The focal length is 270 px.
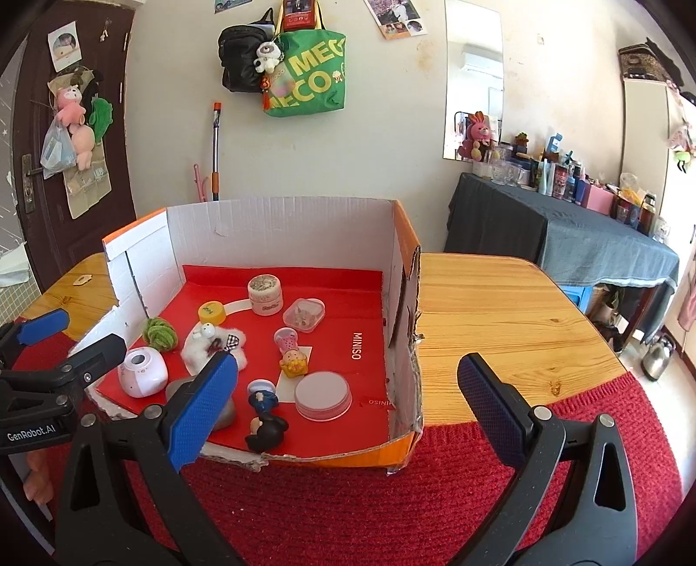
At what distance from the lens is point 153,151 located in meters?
1.079

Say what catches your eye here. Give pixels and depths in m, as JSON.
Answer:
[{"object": "glossy wooden tabletop", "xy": [500, 314], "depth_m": 0.280}]

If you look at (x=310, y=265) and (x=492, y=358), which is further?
(x=310, y=265)

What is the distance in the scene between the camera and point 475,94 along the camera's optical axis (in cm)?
90.8

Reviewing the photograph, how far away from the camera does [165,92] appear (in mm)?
910

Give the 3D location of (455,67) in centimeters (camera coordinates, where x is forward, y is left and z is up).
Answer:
(85.2, -49.1, 94.1)

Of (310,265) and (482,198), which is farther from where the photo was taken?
(482,198)

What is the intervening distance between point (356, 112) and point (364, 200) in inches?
38.73

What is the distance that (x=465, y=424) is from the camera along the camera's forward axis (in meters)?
0.160

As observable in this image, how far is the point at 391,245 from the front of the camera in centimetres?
27.5

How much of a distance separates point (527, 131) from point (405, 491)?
1459mm

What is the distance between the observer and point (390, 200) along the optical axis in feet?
0.839

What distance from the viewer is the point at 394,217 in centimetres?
25.3

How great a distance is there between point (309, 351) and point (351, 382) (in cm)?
5.2

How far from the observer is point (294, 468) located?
0.134m

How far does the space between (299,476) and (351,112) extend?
1.213 metres

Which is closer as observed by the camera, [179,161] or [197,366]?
[197,366]

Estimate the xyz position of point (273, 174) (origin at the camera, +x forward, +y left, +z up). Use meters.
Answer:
(1.164, 0.340, 0.484)
